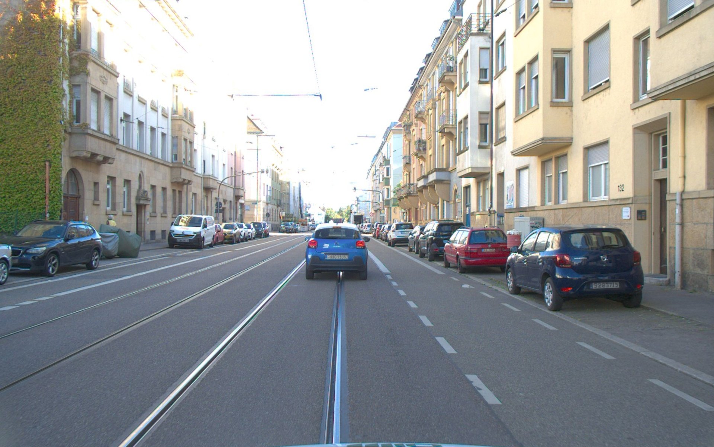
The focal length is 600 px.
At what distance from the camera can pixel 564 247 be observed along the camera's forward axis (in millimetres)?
10986

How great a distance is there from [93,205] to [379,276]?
60.8 feet

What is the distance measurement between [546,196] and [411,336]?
53.9ft

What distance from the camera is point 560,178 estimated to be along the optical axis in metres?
21.7

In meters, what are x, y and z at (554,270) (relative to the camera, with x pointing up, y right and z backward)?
(-0.88, 3.53, -11.08)

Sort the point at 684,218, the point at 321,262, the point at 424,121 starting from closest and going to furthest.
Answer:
the point at 684,218 < the point at 321,262 < the point at 424,121

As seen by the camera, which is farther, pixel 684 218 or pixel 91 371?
pixel 684 218

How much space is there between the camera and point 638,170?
1573cm

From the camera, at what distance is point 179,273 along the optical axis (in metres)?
18.5

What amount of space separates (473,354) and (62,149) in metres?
24.1

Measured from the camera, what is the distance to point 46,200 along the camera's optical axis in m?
25.8

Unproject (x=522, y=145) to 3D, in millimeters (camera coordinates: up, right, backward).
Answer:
(2619, 5927, -22330)

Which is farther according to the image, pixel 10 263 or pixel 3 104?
pixel 3 104

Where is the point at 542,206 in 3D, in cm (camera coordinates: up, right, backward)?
(47, 686, -2296)

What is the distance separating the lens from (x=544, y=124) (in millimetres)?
20056

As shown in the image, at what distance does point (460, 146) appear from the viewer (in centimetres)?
3435

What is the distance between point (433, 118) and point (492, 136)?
19.0 metres

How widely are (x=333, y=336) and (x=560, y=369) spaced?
302 cm

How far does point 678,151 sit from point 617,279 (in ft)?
15.8

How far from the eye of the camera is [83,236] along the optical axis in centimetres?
2021

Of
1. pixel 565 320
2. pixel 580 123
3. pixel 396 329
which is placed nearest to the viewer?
pixel 396 329

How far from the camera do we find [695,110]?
13.1 metres

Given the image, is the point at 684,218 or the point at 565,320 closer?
the point at 565,320
